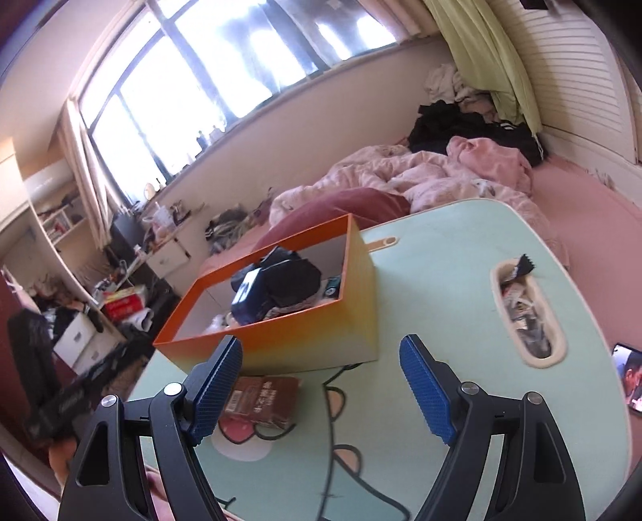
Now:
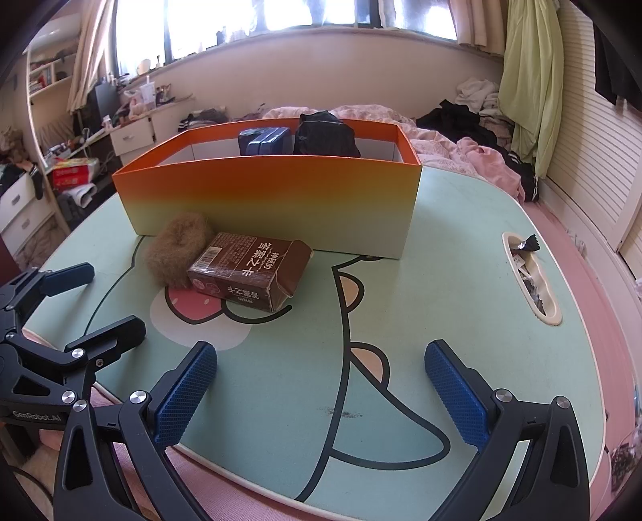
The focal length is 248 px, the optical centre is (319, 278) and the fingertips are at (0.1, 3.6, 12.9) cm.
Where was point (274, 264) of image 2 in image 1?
[272, 401]
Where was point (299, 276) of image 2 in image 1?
[292, 404]
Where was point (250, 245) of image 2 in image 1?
[258, 385]
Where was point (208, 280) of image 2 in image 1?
[238, 416]
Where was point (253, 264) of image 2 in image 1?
[260, 402]
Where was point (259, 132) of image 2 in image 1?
[243, 275]
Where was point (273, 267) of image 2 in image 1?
[272, 404]
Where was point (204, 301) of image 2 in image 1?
[243, 427]
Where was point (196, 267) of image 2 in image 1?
[228, 409]
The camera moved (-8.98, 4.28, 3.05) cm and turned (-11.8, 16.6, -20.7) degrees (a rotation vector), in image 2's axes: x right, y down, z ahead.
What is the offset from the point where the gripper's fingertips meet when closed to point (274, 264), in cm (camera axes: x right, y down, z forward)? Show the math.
Same point in image 1: (272, 401)
Lens distortion: too large to triangulate
Depth by eye ≈ 14.1 cm
Right of the camera = (x - centre x) × depth / focal length = (274 - 319) × 14.1 / 248 = -2.6 cm
Down from the camera = (y - centre y) × depth / focal length = (264 - 278) × 14.1 / 248 = -0.8 cm
From the fingertips = (right, down, depth) - fingertips = (-2.6, -0.8, 14.1) - (0.1, 3.6, 12.9) = (-2.7, -4.4, 1.2) cm
Between the fingers? no
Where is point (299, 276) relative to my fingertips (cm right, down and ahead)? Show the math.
Same point in image 1: (292, 404)
Lens distortion: large, but it has little effect on this depth
Without the rotation = (292, 404) rotated by (11.8, -16.6, 20.7) degrees = (185, 324)
Disparity in x = 185 - 299 = -114 px
Pixels from centre = 185 - 319 = -134 px
Depth = (focal length × move right - pixels from centre × move ahead) / disparity = (248 × (-8.98) - (-134) × 3.05) / (-114) = (-2227.04 - (-408.7)) / (-114) = -1818.34 / (-114) = 16.0 cm
Right of the camera = (x - centre x) × depth / focal length = (299 - 319) × 16.0 / 248 = -1.3 cm
Down from the camera = (y - centre y) × depth / focal length = (276 - 278) × 16.0 / 248 = -0.1 cm
From the fingertips = (right, down, depth) - fingertips = (-1.3, -0.1, 16.0) - (0.1, 3.6, 12.9) = (-1.4, -3.7, 3.1) cm
Between the fingers? no
